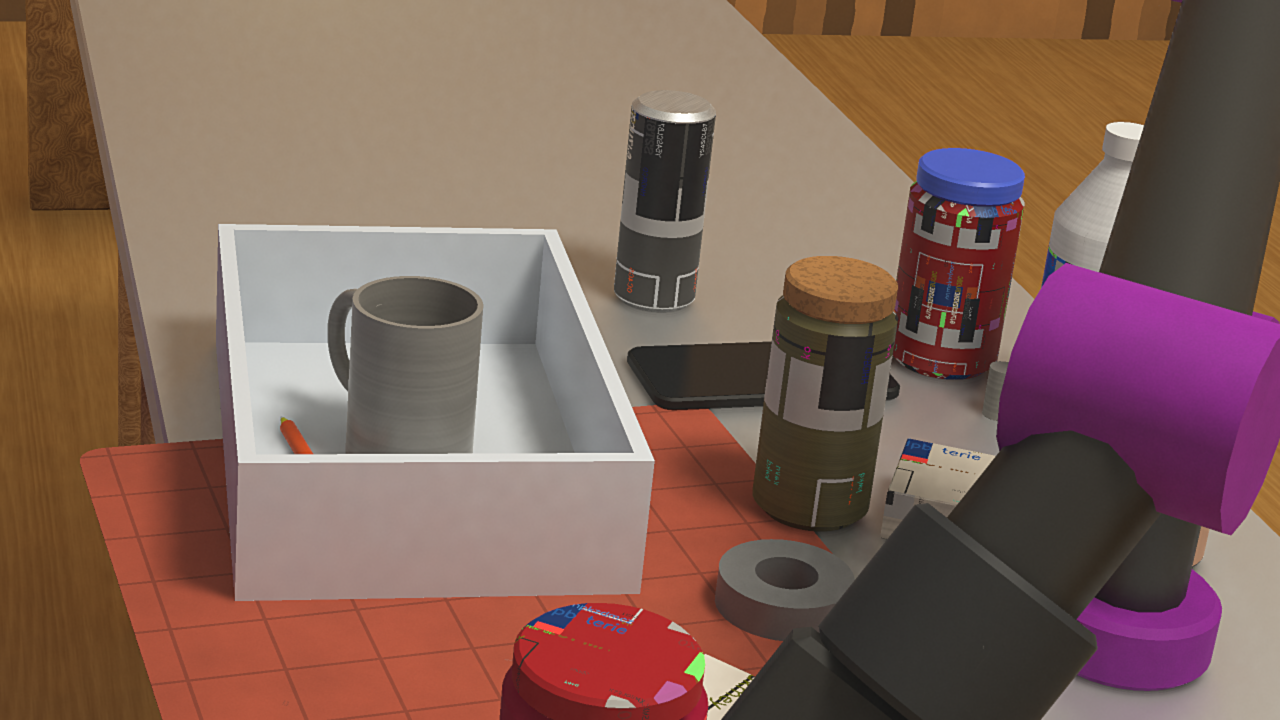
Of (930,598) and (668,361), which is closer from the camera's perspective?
(930,598)

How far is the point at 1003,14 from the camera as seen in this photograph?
4.437 metres

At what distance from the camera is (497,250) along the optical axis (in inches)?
54.79

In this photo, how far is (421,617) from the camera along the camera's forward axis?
44.42 inches

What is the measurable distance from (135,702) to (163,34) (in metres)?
0.637

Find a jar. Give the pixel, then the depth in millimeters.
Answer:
(957, 262), 1404 millimeters

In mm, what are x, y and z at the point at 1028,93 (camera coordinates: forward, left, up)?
(4149, -690, 474)

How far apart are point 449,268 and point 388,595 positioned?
0.302 metres

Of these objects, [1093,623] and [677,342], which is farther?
[677,342]

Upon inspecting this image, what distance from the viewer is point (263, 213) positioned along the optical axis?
1584 mm

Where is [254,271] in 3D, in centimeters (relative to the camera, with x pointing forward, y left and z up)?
(136.8, 22.6, 5.2)

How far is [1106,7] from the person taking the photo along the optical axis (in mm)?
4486

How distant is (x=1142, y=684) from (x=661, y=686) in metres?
0.345

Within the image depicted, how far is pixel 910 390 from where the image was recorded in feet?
4.665

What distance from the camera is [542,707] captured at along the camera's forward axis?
0.872 m

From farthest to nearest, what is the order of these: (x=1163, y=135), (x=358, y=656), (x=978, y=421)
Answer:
(x=978, y=421)
(x=358, y=656)
(x=1163, y=135)

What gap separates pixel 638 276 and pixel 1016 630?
78.9cm

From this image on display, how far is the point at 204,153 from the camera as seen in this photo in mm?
1678
